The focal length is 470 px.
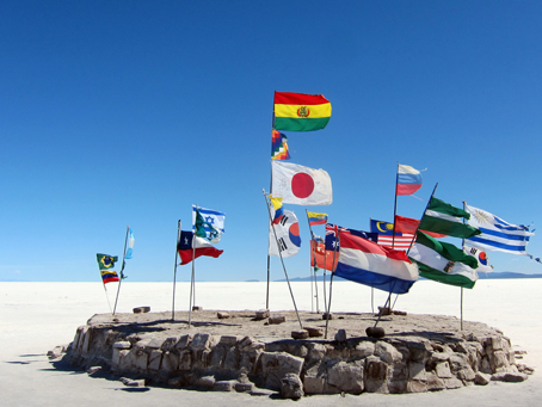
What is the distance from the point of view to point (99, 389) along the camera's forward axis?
473 inches

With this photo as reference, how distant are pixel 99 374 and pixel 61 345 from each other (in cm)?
699

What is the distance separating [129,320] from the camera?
17.4 m

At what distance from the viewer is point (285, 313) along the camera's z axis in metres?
20.2

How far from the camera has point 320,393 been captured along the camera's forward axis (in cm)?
1096

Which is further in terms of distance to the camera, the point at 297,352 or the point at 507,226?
the point at 507,226

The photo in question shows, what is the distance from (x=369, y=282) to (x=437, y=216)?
3.04 m

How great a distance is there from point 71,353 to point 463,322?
545 inches

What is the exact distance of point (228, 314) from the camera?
18336mm

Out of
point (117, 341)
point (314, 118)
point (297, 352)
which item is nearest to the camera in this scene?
point (297, 352)

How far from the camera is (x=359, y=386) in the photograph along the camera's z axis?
10979mm

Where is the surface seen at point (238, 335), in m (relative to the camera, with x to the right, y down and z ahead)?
(-0.85, 3.48, 12.59)

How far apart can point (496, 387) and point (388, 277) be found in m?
3.71

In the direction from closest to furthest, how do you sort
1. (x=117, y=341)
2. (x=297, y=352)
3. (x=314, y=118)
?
(x=297, y=352), (x=117, y=341), (x=314, y=118)

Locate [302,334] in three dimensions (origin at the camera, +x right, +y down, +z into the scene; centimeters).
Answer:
(81, 331, 1199)

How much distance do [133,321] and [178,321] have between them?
1587 millimetres

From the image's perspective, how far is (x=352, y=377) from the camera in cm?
1104

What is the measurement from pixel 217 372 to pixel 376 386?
12.9 ft

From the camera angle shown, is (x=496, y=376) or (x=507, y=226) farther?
(x=507, y=226)

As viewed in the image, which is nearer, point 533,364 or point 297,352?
point 297,352

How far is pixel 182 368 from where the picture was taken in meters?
12.5

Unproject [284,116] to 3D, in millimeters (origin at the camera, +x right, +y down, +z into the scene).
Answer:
(527, -3272, 17432)

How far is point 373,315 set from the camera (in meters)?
18.6
